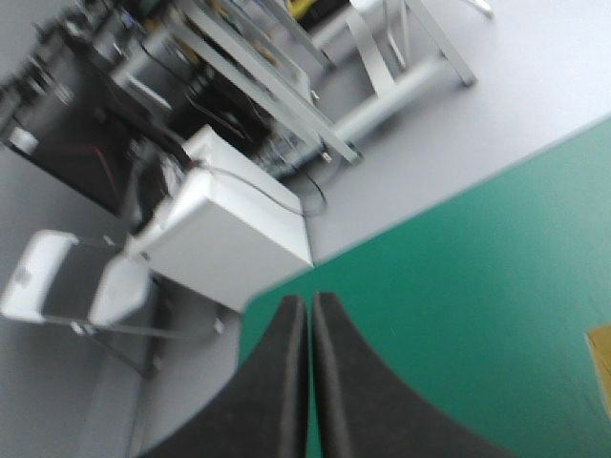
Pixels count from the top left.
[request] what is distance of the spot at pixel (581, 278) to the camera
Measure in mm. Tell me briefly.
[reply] The camera sees the spot at pixel (581, 278) at a depth of 431 mm.
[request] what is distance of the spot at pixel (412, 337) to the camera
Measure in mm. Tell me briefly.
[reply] The camera sees the spot at pixel (412, 337) at a depth of 513 mm.
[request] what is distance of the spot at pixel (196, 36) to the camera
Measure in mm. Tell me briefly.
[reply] The camera sees the spot at pixel (196, 36) at a depth of 1556 mm.
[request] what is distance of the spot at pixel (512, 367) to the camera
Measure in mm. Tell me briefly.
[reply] The camera sees the spot at pixel (512, 367) at a depth of 428 mm.
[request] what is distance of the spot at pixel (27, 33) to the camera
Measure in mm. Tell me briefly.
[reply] The camera sees the spot at pixel (27, 33) at a depth of 2576 mm.
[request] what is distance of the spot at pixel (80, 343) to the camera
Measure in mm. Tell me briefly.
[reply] The camera sees the spot at pixel (80, 343) at a depth of 2196 mm.
